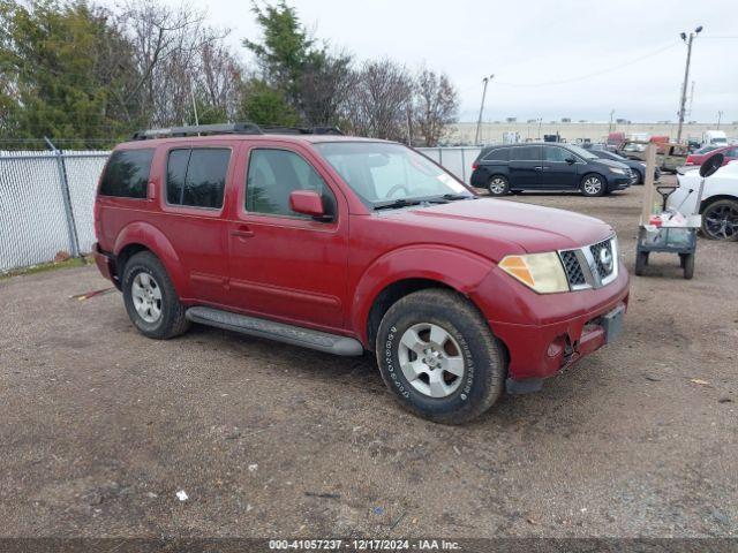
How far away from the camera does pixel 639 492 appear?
9.92 feet

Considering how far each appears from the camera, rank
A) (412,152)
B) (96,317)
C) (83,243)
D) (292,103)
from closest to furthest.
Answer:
(412,152) → (96,317) → (83,243) → (292,103)

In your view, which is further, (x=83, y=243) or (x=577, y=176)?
(x=577, y=176)

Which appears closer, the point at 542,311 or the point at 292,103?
the point at 542,311

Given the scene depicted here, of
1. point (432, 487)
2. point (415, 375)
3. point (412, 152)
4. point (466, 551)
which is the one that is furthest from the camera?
point (412, 152)

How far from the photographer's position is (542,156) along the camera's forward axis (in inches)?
720

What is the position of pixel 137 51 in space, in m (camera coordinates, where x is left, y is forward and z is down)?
(7.94, 20.39, -7.74)

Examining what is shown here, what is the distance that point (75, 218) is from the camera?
34.4ft

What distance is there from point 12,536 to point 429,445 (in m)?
2.17

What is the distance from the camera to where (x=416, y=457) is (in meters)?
3.38

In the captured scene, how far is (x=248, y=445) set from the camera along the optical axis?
3547 millimetres

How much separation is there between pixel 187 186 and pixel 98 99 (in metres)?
14.6

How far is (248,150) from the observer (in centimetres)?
463

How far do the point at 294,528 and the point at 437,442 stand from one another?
1068mm

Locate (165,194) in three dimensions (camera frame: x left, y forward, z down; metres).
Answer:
(1.78, 5.19, -0.72)

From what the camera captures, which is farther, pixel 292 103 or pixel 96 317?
pixel 292 103

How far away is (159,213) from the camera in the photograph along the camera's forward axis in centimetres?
518

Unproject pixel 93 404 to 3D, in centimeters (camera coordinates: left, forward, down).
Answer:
(192, 414, 90)

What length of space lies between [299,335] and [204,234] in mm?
1223

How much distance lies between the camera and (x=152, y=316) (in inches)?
216

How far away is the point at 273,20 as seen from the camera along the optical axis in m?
25.6

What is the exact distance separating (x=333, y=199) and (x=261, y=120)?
19.5 meters

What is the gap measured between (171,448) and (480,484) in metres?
1.81
